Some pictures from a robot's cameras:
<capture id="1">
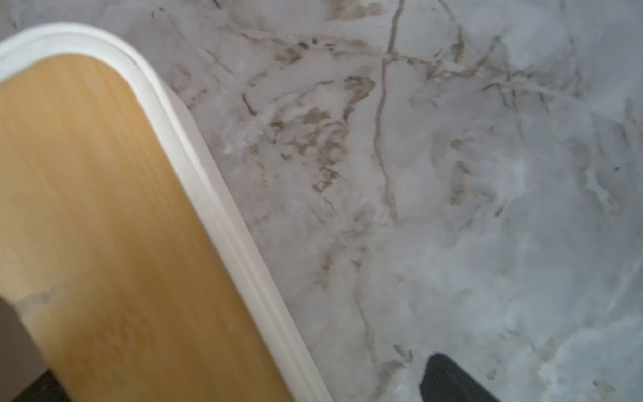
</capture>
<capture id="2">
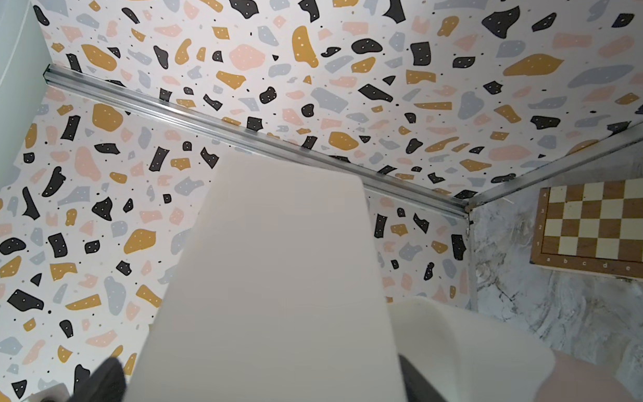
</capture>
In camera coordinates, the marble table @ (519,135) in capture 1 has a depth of one hundred fifty-seven millimetres.
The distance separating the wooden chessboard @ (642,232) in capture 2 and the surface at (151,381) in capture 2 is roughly six hundred fifteen millimetres.
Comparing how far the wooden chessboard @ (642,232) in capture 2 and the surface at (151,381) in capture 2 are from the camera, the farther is the wooden chessboard @ (642,232) in capture 2.
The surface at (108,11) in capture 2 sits four hundred ninety-one millimetres from the camera.
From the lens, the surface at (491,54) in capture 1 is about one hundred forty-nine millimetres away.
